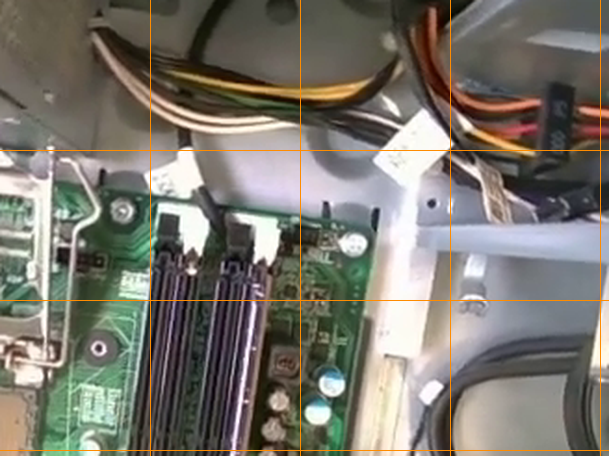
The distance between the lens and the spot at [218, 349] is 22.1 cm.
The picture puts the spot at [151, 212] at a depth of 22.5 cm.
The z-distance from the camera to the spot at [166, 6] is 23.4 cm.
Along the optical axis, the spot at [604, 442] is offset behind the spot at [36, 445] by 4.4 cm.
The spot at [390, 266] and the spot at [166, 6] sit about 10.9 cm from each other.
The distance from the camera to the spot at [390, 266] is 24.3 cm.
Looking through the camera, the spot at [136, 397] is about 21.7 cm away.
